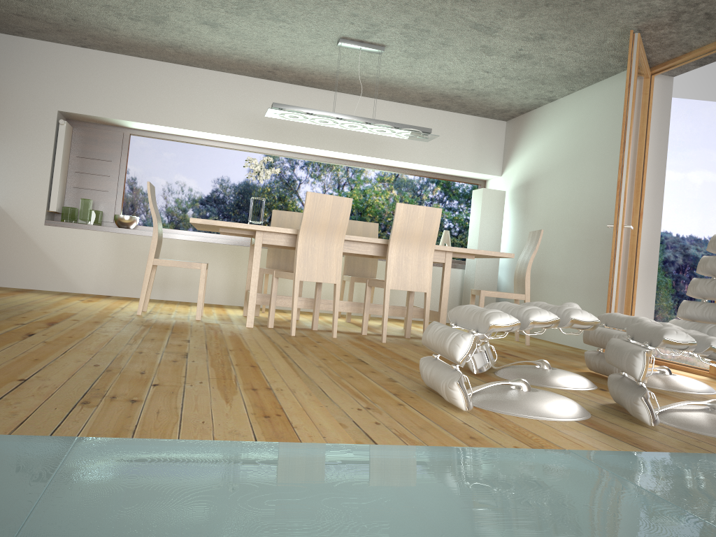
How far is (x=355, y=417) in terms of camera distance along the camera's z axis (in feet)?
6.92

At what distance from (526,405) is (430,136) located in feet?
11.2

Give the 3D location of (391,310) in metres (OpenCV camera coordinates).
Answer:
(0.28, 0.52, 5.30)

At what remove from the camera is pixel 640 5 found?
4141 millimetres

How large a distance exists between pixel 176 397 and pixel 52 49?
17.4ft

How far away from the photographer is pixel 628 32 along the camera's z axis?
15.0ft

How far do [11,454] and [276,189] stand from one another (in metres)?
5.83

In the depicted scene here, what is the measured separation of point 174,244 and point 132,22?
7.15 ft

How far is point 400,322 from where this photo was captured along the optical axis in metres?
6.53

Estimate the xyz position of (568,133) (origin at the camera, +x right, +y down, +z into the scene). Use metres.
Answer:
(2.07, -1.15, 6.10)

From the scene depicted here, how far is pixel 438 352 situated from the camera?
8.67ft

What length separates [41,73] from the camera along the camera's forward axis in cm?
611

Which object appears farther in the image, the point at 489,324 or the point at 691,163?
the point at 691,163

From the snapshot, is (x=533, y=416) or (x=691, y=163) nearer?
(x=533, y=416)

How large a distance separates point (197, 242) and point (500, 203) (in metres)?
3.32

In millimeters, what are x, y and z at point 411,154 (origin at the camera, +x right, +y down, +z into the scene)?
(612, -1096, 7093)

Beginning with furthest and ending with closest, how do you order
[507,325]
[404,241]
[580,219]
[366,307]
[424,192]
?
[424,192] > [580,219] > [366,307] > [404,241] > [507,325]

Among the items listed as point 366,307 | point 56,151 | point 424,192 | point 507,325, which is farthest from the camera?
point 424,192

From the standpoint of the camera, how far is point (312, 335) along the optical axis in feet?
14.6

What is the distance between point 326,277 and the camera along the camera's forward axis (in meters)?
4.47

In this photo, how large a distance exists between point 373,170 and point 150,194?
3.27 metres

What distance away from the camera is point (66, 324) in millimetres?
3732

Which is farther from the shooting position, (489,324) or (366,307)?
(366,307)
